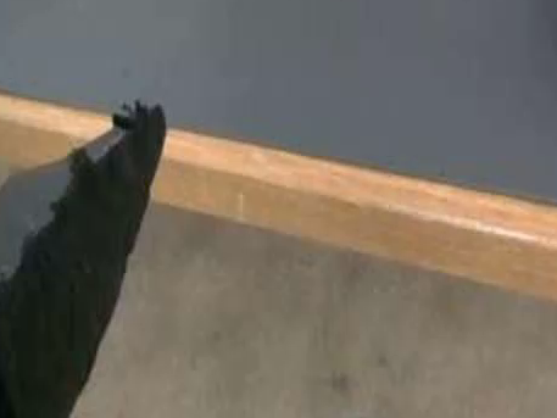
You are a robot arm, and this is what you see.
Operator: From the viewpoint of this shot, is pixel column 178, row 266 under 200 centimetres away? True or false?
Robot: true
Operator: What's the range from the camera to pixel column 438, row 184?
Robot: 24.0 centimetres
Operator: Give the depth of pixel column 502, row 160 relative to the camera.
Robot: 24.1 centimetres
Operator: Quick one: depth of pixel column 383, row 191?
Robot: 24.2 centimetres
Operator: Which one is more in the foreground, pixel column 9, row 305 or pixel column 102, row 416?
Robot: pixel column 9, row 305
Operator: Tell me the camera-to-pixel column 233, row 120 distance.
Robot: 26.8 centimetres
